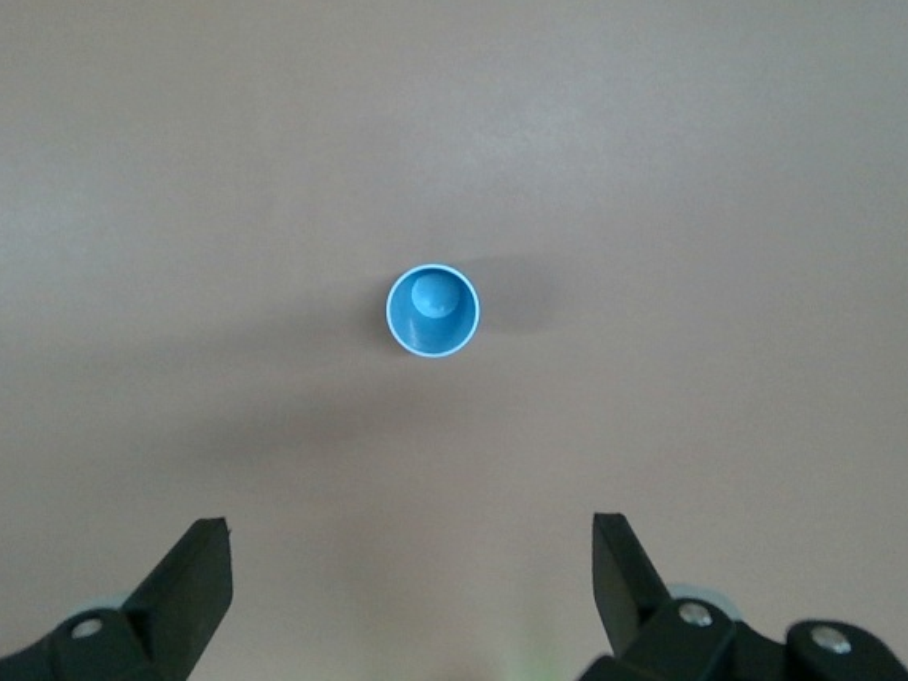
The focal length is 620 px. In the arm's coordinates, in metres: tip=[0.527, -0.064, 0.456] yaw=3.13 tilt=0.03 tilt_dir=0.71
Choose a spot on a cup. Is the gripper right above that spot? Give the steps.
Cup: at (433, 311)
Where the gripper would land: (448, 299)
Error right in the image ≈ -0.016 m
Error up in the image ≈ -0.011 m
Image right, in the arm's axes = (cos(yaw), sin(yaw)) = (cos(3.13), sin(3.13)) = (-1.000, 0.012)
Image up, in the arm's axes = (-sin(yaw), cos(yaw)) = (-0.012, -1.000)
Move = error right × image right + error up × image up = -0.016 × (-1.000, 0.012) + (-0.011) × (-0.012, -1.000) = (0.016, 0.011) m
Goal = tip + move = (0.527, -0.064) + (0.016, 0.011) = (0.543, -0.053) m
Length of the move = √(0.016² + 0.011²) = 0.019 m
Lined up (within 0.02 m)? 0.019 < 0.02, so yes
